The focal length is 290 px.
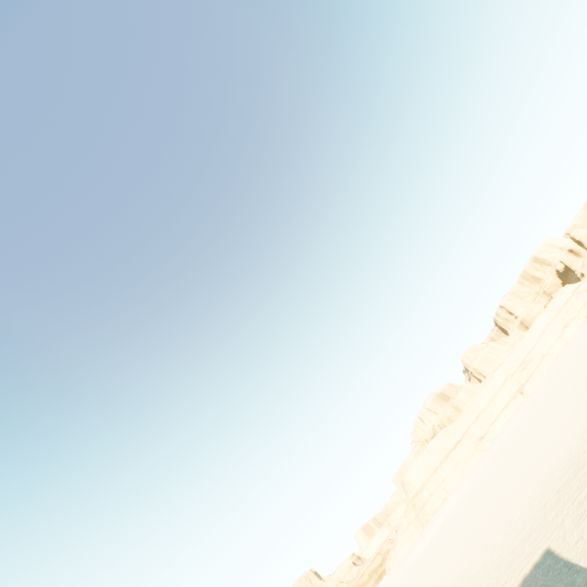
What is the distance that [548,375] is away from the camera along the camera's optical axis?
59188 mm

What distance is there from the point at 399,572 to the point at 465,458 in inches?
1065

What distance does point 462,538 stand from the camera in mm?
27172

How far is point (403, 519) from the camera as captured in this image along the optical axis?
68750mm

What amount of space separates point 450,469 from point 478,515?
46.3 metres

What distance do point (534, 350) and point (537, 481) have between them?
7053cm

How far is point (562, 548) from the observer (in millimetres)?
10734

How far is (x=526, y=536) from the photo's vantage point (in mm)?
14531

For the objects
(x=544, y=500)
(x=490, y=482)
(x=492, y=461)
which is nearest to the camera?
(x=544, y=500)

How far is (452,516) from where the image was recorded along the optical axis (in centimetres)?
4397

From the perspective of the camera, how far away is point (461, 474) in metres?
63.8

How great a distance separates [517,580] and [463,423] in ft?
247

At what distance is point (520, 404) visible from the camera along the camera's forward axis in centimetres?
6644

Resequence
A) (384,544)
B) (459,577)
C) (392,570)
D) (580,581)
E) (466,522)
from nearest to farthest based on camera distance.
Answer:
1. (580,581)
2. (459,577)
3. (466,522)
4. (392,570)
5. (384,544)

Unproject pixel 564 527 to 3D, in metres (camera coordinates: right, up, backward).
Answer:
(10.78, -9.32, -11.67)

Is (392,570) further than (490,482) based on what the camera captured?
Yes

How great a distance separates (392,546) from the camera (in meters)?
74.9

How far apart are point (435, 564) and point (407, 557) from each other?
31146 millimetres

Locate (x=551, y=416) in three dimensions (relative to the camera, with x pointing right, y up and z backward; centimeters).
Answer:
(2548, -1218, -2897)

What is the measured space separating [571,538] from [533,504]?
7561 mm

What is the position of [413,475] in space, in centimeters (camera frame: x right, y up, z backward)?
(2949, -4486, -7231)

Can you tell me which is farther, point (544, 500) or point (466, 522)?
point (466, 522)

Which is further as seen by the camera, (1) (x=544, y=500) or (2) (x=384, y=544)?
(2) (x=384, y=544)
